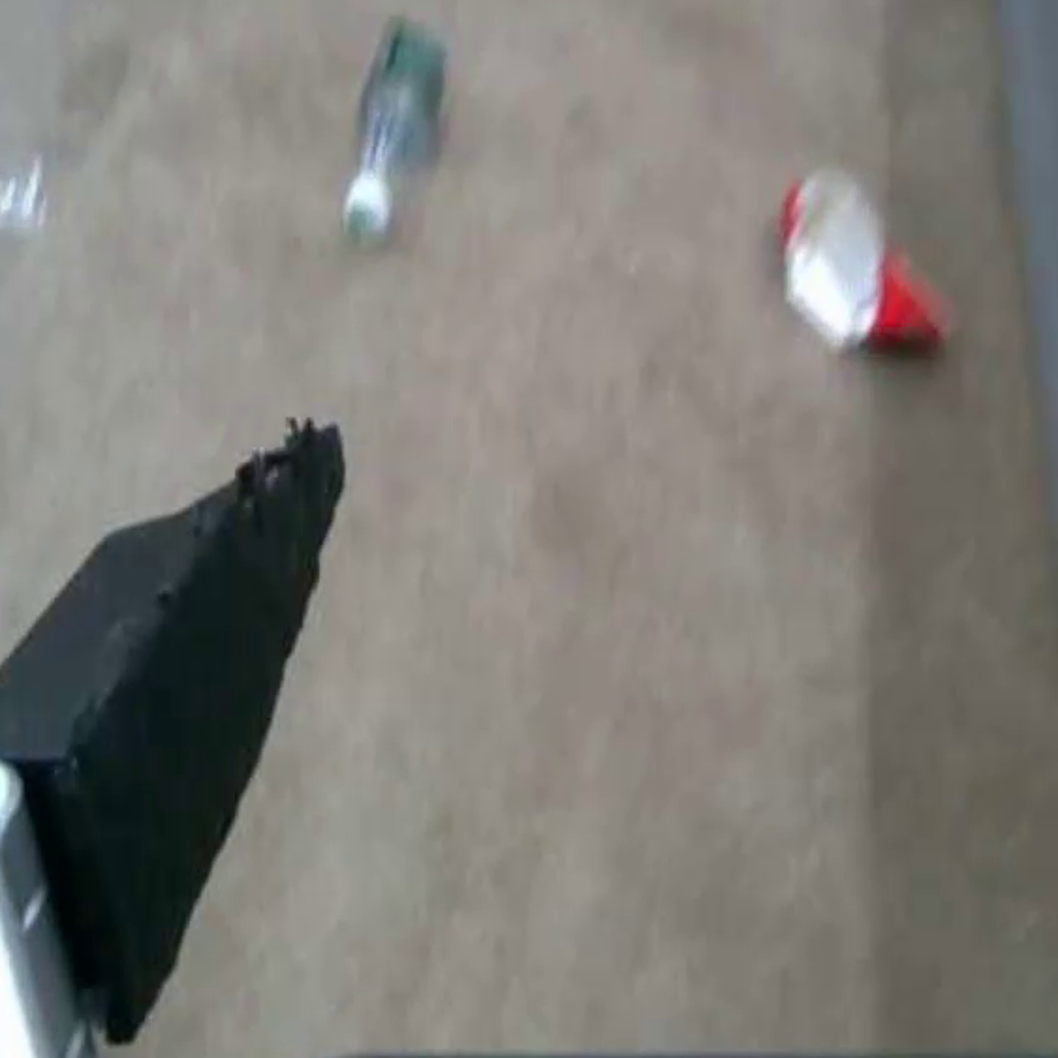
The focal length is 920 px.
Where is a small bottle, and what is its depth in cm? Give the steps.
Pixel: (399, 102)
Edges: (359, 126), (438, 138)
Span in pixels = sqrt((438 - 359)^2 + (138 - 126)^2) = 80 px
Actual span ≈ 6.7 cm
Depth = focal length * actual span / span in pixels = 920 * 6.7 / 80 = 77.0 cm
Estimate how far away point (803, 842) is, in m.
0.516
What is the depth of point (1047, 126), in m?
0.793
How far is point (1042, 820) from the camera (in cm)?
54.9
